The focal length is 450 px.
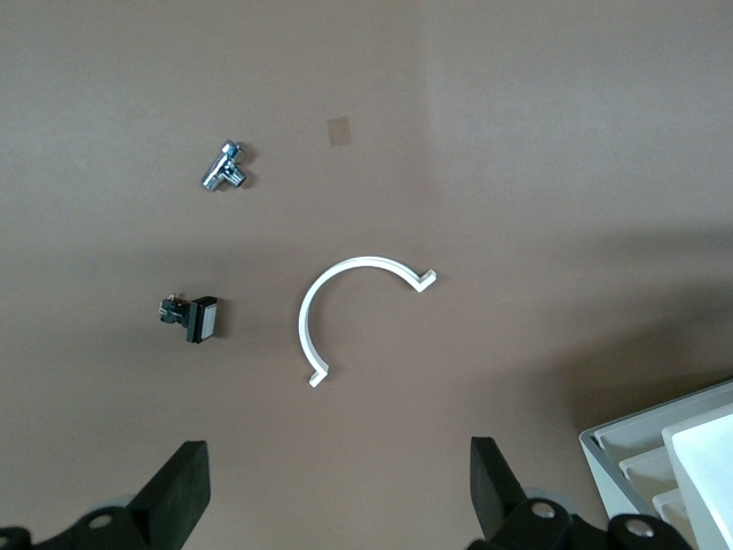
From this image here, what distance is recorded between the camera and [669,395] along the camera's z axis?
1.812 ft

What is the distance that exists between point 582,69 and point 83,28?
538 millimetres

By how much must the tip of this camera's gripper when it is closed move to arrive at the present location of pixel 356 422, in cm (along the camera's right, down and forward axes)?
(-0.7, 11.8, 39.9)

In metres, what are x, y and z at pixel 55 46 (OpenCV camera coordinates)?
(-0.339, -0.252, 0.475)

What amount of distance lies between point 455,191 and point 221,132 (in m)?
0.27

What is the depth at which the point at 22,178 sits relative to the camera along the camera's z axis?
504 mm

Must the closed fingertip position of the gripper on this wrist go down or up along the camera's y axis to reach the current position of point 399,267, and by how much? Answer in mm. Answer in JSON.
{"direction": "up", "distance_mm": 77}

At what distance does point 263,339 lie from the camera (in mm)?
542

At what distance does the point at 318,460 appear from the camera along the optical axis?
1.887ft

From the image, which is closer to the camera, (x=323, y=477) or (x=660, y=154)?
(x=660, y=154)

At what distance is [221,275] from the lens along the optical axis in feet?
1.73

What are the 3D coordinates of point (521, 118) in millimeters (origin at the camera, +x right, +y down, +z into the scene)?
(167, -178, 486)

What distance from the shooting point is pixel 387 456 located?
573mm

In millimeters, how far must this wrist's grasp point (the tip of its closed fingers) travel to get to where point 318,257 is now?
370

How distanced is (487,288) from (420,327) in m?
0.09

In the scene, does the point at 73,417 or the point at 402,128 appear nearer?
the point at 402,128

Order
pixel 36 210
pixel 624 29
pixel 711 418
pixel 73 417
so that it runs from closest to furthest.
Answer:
pixel 711 418
pixel 624 29
pixel 36 210
pixel 73 417

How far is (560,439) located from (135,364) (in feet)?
1.79

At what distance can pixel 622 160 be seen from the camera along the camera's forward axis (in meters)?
0.49

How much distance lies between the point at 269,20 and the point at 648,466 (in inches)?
24.82

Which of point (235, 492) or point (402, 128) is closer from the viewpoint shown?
point (402, 128)

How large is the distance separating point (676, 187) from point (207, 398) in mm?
612

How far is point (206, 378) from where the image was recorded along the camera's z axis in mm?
554

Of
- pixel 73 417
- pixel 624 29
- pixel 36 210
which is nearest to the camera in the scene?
pixel 624 29

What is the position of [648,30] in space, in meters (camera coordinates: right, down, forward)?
(0.296, -0.265, 0.467)

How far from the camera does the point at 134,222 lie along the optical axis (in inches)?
20.24

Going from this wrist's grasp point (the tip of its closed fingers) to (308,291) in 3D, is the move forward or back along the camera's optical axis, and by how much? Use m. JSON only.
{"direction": "forward", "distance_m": 0.365}
